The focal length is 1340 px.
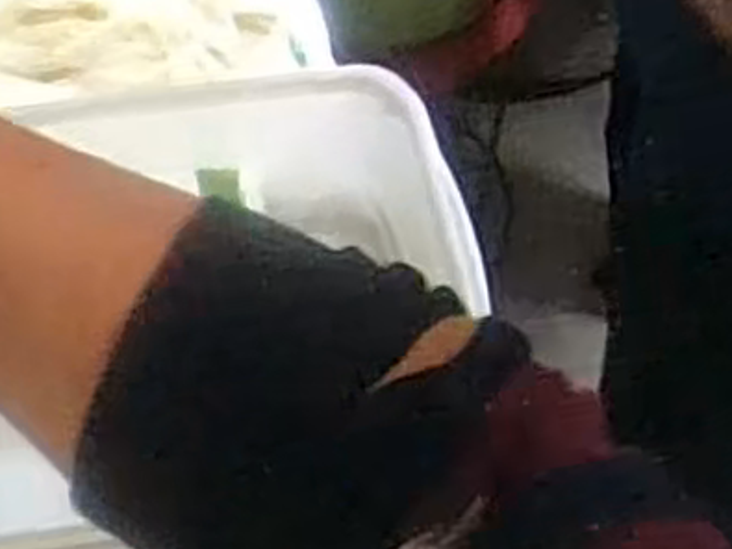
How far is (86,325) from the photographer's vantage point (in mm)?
319

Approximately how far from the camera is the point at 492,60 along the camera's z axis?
154.5cm

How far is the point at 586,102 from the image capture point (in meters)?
1.50

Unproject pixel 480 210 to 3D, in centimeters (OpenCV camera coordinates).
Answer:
(13.4, -7.4, 161.1)

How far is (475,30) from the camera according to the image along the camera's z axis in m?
1.54

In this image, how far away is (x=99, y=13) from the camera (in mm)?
863

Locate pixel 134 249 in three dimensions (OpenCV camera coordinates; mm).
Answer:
(-57, -6, 326)

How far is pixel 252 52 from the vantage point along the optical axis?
91.1cm

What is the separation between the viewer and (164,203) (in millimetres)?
333

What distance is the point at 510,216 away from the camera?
159.4 cm

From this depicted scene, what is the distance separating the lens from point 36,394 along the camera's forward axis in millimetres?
330
